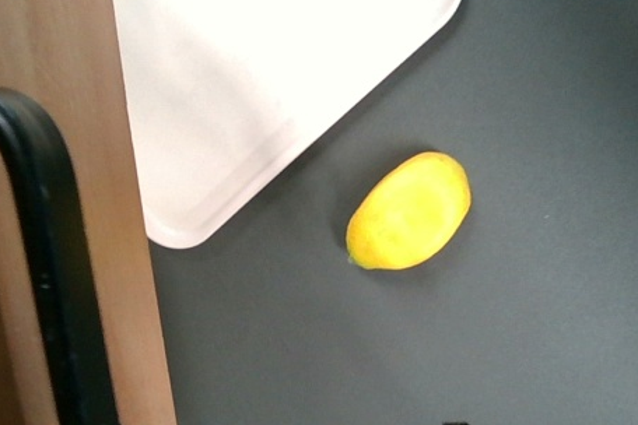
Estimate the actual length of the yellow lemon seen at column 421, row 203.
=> 8.2cm.
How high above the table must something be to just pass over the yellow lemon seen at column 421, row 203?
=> 4.1cm.
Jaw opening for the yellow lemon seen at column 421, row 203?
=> 5.2cm.
